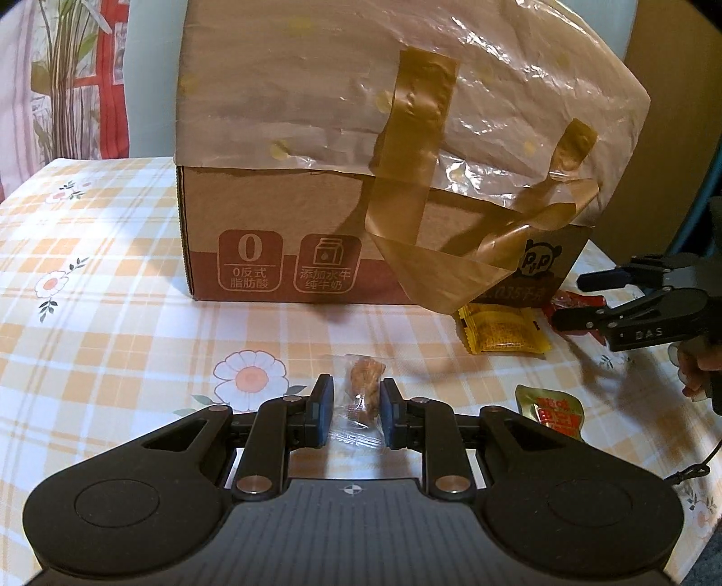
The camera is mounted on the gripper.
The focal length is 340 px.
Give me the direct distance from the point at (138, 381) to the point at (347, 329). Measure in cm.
They're about 12.8 cm apart.
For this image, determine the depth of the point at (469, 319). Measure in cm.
It's about 23.2 cm away.
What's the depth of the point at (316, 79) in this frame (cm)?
Looks like 12.3 cm.
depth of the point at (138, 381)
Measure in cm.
14.9 cm, roughly.
